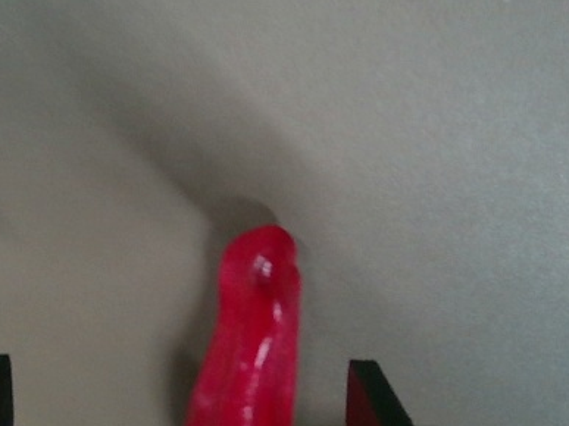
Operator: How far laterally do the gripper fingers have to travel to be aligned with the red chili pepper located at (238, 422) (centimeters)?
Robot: right: 2 centimeters
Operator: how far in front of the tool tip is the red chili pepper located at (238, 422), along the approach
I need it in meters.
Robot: ~0.02 meters
